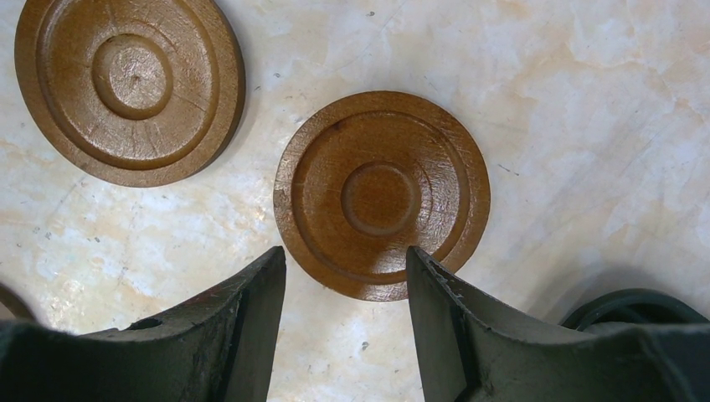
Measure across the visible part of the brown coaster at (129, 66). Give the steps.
Real size ≈ 11.0 cm
Opposite edges: (23, 93), (244, 93)
Apparent size = 244 − 23 = 221 px
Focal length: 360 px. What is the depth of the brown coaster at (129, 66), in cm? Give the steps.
Distance = focal length × real size ÷ apparent size = 360 × 11.0 ÷ 221 = 17.9 cm
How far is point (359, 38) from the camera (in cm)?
17.7
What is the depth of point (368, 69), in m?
0.18
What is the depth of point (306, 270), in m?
0.19
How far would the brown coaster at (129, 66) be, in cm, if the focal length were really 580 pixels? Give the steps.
Distance = focal length × real size ÷ apparent size = 580 × 11.0 ÷ 221 = 28.9 cm
